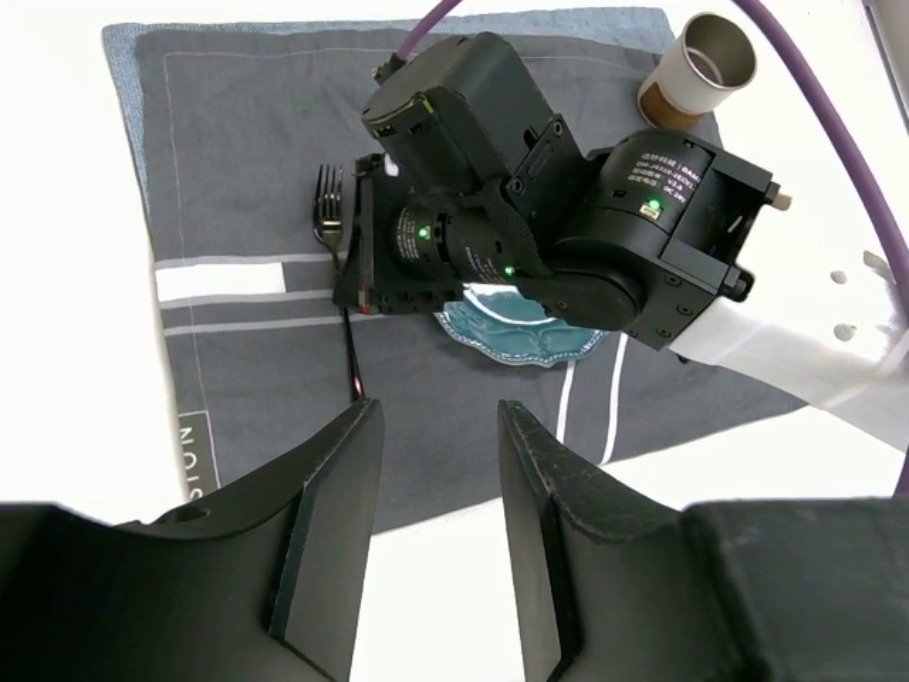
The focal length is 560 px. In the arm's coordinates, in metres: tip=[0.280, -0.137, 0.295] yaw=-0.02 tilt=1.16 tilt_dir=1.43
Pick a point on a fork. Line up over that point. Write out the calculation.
Fork: pixel (334, 229)
Where the gripper would land: (354, 462)
Error right in the image ≈ -0.024 m
Error up in the image ≈ 0.178 m
Image right, in the arm's axes = (cos(yaw), sin(yaw)) = (cos(-0.02), sin(-0.02)) = (1.000, -0.020)
Image up, in the arm's axes = (-sin(yaw), cos(yaw)) = (0.020, 1.000)
Move = error right × image right + error up × image up = -0.024 × (1.000, -0.020) + 0.178 × (0.020, 1.000) = (-0.020, 0.178) m
Target = tip + move = (0.280, -0.137) + (-0.020, 0.178) = (0.260, 0.041) m
Distance to move = √((-0.020)² + 0.178²) = 0.179 m
Lined up before moving (within 0.02 m)? 0.179 ≥ 0.02, so no
